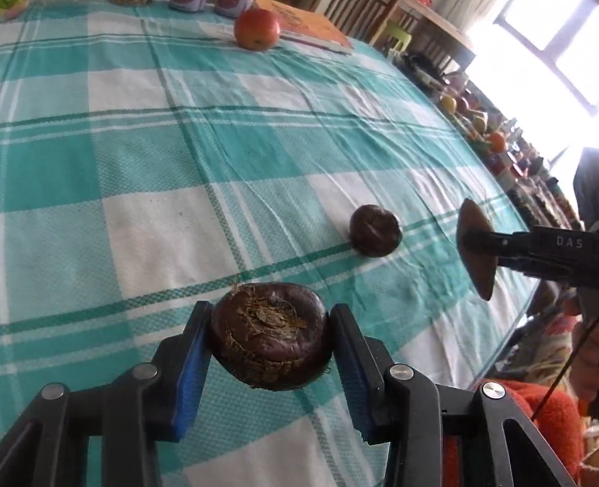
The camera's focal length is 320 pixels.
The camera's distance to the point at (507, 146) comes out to 798 millimeters.
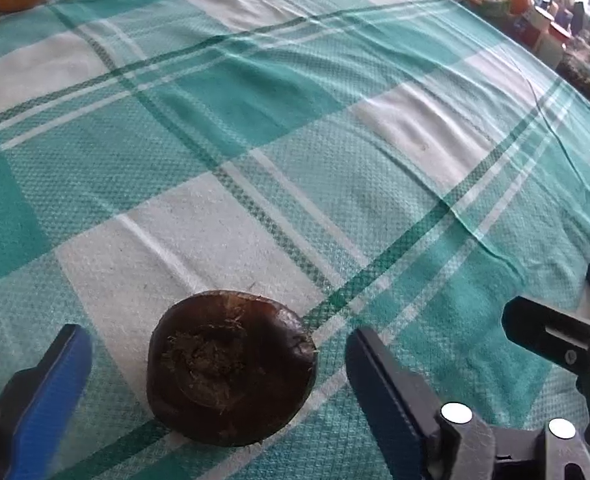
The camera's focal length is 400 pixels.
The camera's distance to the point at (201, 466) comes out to 105 millimeters.
